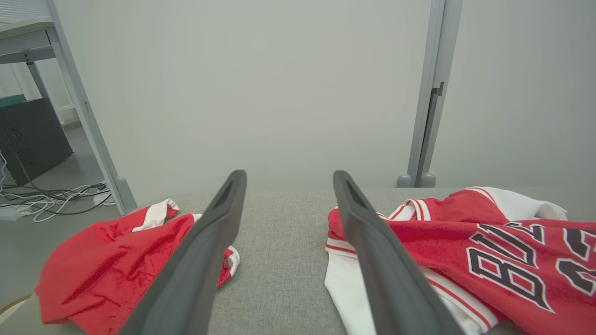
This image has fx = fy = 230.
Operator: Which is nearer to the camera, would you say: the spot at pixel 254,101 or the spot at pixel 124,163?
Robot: The spot at pixel 254,101
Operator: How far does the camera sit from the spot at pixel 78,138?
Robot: Approx. 210.6 cm
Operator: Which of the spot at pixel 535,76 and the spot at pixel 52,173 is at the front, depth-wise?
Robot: The spot at pixel 535,76
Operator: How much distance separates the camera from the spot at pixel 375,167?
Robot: Approx. 68.0 cm
